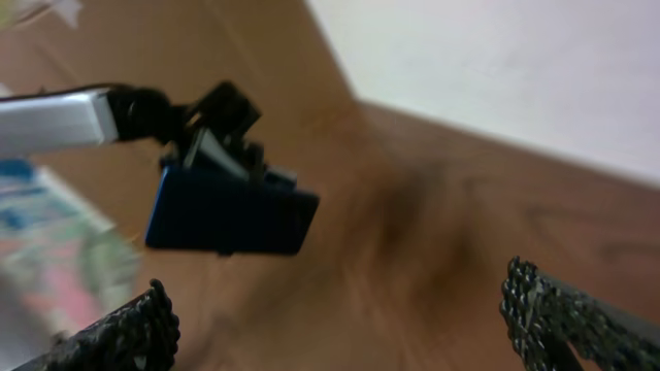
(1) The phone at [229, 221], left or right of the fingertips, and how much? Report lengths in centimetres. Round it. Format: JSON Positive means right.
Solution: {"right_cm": -9}
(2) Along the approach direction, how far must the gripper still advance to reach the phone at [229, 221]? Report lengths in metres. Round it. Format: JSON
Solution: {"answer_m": 0.19}
